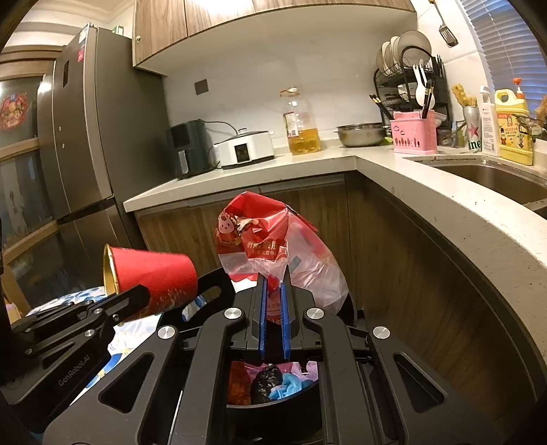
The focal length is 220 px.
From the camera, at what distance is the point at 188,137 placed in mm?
1008

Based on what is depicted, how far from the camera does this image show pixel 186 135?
100.3 cm

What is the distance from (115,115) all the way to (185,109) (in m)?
0.515

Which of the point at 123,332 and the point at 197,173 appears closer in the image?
the point at 123,332

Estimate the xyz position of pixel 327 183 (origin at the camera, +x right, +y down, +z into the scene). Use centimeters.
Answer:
(17.9, -13.1, 68.8)

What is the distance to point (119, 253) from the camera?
0.141 m

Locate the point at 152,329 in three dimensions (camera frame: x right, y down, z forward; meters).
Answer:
(-0.212, 0.189, 0.299)

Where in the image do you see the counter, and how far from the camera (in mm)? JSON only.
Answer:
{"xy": [434, 196], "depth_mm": 205}

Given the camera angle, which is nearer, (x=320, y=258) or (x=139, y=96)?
(x=320, y=258)

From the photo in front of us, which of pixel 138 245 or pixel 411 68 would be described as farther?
pixel 138 245

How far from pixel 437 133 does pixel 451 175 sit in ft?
2.046

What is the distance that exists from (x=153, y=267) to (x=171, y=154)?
1.048m

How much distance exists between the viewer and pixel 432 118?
0.442 m

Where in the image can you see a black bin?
(276,406)

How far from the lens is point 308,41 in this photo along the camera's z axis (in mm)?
913

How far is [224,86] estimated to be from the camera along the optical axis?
107.6cm

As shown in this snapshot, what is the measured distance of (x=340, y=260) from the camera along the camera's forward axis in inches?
31.16

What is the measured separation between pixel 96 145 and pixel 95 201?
0.804 ft

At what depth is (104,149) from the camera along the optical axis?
67.9cm
